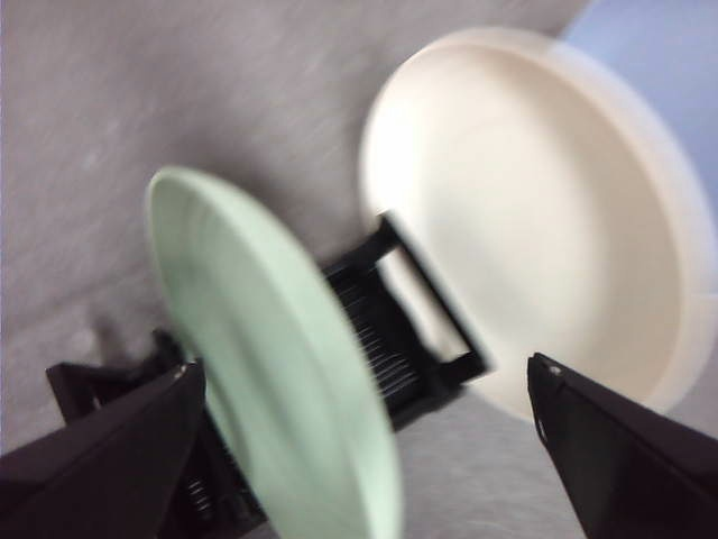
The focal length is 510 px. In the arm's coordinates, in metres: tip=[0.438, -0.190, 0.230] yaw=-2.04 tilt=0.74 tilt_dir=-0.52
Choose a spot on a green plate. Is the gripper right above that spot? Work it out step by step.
Green plate: pixel (295, 403)
Going straight down, the gripper lands at: (363, 393)
Gap right in the picture: about -0.031 m
Gap up in the picture: about 0.008 m
Picture right, in the arm's axes = (cos(yaw), sin(yaw)) = (cos(-2.04), sin(-2.04)) = (-0.452, -0.892)
Picture up, in the arm's axes = (-sin(yaw), cos(yaw)) = (0.892, -0.452)
Move = gap right * picture right + gap up * picture up = -0.031 * (-0.452, -0.892) + 0.008 * (0.892, -0.452) = (0.021, 0.024) m
New position = tip + move = (0.438, -0.190) + (0.021, 0.024) = (0.459, -0.166) m
Length of the move = sqrt(0.021^2 + 0.024^2) = 0.032 m
Lined up (within 0.02 m)? 0.032 >= 0.02, so no
